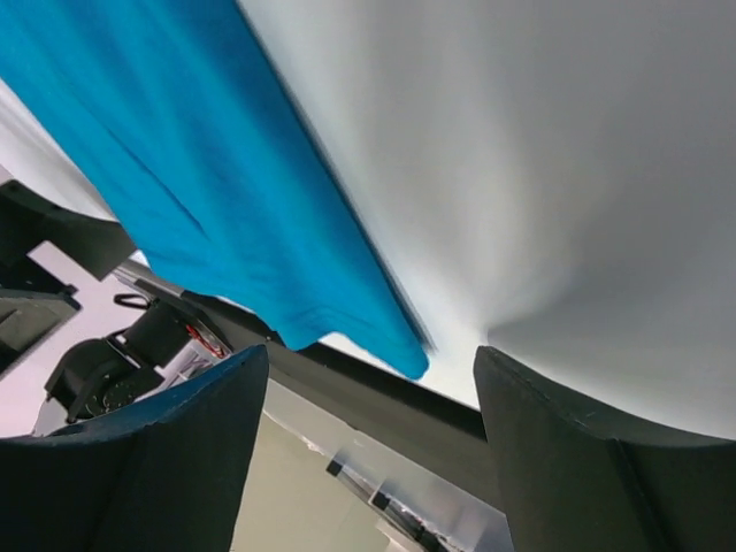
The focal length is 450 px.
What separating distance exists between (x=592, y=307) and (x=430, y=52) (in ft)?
0.270

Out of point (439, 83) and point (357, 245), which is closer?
point (439, 83)

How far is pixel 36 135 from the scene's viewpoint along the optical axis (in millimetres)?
340

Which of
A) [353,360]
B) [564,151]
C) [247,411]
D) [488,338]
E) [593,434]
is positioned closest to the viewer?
[593,434]

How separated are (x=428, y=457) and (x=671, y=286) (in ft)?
0.962

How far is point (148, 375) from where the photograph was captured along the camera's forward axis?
509mm

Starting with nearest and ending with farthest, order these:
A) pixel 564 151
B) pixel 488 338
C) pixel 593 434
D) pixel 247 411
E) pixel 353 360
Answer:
pixel 593 434, pixel 564 151, pixel 247 411, pixel 488 338, pixel 353 360

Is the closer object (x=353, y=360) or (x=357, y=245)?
(x=357, y=245)

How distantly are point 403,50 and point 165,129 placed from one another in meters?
0.100

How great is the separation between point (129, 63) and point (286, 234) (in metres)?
0.078

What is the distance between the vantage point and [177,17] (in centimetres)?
11.1

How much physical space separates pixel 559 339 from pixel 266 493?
167.8 centimetres

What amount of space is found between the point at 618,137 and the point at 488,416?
89mm

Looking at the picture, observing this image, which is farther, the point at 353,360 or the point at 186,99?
the point at 353,360

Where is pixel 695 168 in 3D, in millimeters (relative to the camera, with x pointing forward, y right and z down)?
(81, 62, -24)

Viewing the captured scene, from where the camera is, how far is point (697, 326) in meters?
0.109

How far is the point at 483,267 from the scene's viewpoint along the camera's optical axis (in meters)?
0.143

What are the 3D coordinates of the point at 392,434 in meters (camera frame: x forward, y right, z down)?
(0.374, 0.021, 0.118)

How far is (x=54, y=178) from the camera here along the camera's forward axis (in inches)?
16.83

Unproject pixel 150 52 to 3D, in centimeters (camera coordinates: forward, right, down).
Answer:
(13.1, -6.5, -7.3)

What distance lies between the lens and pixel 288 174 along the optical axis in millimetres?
143

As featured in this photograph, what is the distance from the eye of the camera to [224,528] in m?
0.111

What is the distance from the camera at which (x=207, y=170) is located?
0.164m
